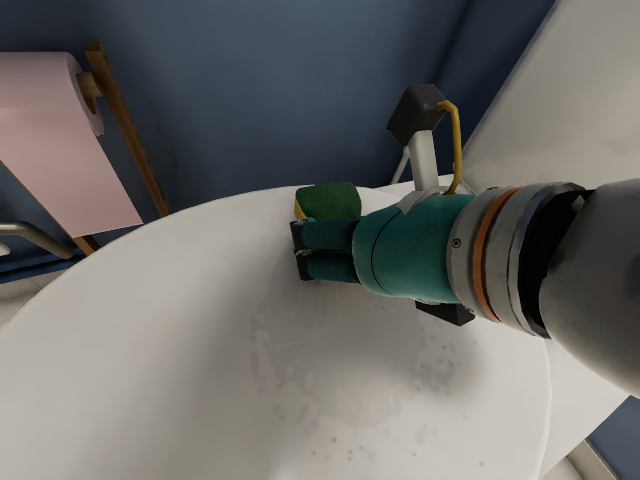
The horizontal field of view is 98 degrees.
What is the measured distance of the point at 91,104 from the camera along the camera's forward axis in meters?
0.349

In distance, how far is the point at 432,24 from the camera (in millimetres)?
532

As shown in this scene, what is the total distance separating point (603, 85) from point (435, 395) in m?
0.340

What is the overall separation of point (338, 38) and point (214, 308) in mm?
496

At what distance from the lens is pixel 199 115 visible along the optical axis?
483mm

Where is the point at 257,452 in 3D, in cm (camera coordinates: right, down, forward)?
(-3.9, 13.3, 17.2)

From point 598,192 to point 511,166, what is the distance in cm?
33.4

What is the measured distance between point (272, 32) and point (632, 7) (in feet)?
1.369

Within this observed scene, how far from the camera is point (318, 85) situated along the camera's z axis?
0.531m

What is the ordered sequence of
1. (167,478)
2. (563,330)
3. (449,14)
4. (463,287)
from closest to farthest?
(563,330) → (463,287) → (167,478) → (449,14)

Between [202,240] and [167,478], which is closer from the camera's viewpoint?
[167,478]

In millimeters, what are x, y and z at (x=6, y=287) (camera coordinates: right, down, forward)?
(-655, 99, 576)

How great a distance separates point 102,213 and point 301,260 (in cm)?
37.9

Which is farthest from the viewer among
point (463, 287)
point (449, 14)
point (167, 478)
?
point (449, 14)

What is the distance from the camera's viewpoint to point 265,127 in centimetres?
55.3

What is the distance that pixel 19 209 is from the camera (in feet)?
1.572

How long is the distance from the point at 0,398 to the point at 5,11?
41.4 cm

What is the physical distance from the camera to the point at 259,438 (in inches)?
6.94

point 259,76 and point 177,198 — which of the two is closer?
point 259,76

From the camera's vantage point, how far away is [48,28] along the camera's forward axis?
1.095 ft

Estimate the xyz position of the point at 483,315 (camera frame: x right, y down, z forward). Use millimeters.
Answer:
(67, 31, 113)

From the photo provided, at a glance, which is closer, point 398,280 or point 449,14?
point 398,280

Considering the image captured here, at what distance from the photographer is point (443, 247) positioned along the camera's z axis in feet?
0.390
